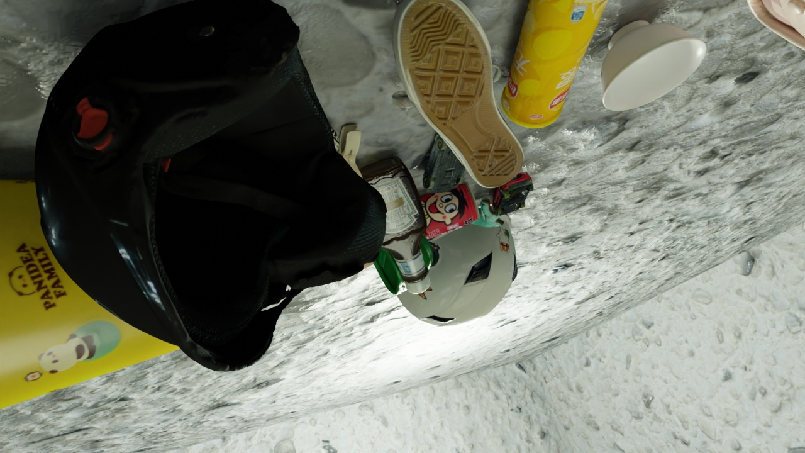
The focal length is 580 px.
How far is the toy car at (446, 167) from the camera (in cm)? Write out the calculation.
Edges: (438, 134), (438, 192)
Physical span ~ 7.7 cm
Span in the image = 192 - 134 = 58 px
Depth = focal length * physical span / span in the image = 580 * 7.7 / 58 = 77.0 cm
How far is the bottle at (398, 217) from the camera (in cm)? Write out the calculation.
Edges: (382, 159), (420, 293)
Physical span ~ 18.9 cm
Span in the image = sqrt((420 - 382)**2 + (293 - 159)**2) = 139 px
Depth = focal length * physical span / span in the image = 580 * 18.9 / 139 = 78.9 cm
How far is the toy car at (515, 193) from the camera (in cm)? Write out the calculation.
Edges: (492, 209), (532, 182)
Physical span ~ 7.7 cm
Span in the image = sqrt((532 - 492)**2 + (209 - 182)**2) = 48 px
Depth = focal length * physical span / span in the image = 580 * 7.7 / 48 = 93.0 cm
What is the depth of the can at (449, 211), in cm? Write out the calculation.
Edges: (424, 232), (478, 216)
Physical span ~ 8.6 cm
Span in the image = sqrt((478 - 424)**2 + (232 - 216)**2) = 56 px
Depth = focal length * physical span / span in the image = 580 * 8.6 / 56 = 89.1 cm
